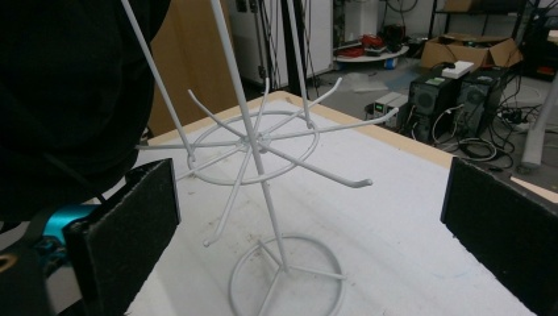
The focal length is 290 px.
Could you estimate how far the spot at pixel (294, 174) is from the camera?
Around 51.7 cm.
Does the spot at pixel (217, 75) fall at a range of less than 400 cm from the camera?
Yes.
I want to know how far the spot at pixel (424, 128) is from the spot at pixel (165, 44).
Around 170.4 cm.
